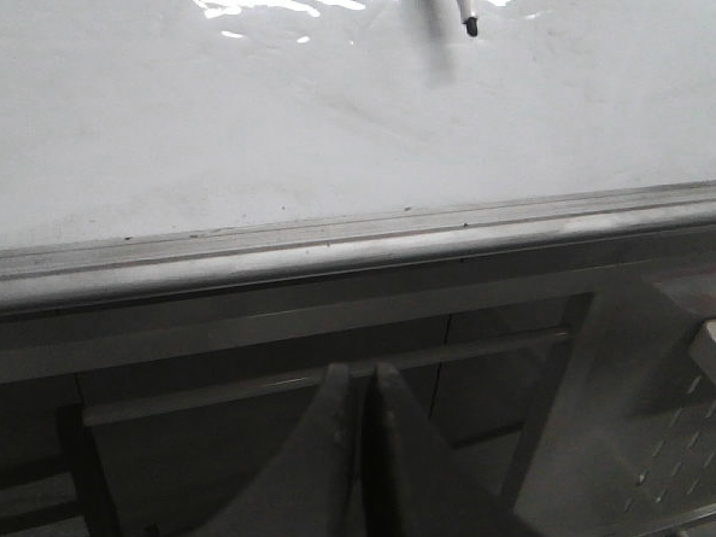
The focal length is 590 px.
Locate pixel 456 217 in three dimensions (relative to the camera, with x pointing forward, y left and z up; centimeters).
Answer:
(24.2, -4.0, 2.1)

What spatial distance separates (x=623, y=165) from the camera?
0.27m

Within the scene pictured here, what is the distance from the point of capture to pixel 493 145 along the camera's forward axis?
249 mm

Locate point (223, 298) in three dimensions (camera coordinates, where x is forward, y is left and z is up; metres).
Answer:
(0.216, 0.048, -0.011)

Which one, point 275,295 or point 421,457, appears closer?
point 421,457

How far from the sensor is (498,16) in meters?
0.25

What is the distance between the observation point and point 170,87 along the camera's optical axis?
0.706ft

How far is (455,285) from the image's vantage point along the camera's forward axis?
251 millimetres

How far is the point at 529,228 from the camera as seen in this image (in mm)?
248

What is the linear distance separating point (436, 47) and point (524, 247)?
0.09 m

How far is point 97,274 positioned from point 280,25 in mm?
115

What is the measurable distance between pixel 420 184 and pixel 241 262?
7.8 cm

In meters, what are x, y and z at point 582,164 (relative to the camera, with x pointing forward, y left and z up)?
(0.260, -0.099, 0.046)

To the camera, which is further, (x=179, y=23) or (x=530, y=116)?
(x=530, y=116)

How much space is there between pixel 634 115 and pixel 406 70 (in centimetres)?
11.0

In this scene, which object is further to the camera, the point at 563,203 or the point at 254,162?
the point at 563,203

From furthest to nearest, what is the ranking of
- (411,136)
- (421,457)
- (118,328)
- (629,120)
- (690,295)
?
(690,295), (629,120), (411,136), (118,328), (421,457)

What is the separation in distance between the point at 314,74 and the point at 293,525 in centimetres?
19.4

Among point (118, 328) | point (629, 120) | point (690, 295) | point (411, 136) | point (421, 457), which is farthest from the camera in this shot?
point (690, 295)

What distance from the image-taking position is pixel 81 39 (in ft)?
0.68

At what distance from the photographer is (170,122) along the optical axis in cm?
21.4

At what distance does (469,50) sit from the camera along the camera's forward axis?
0.816ft

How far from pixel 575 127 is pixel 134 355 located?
20.6 cm
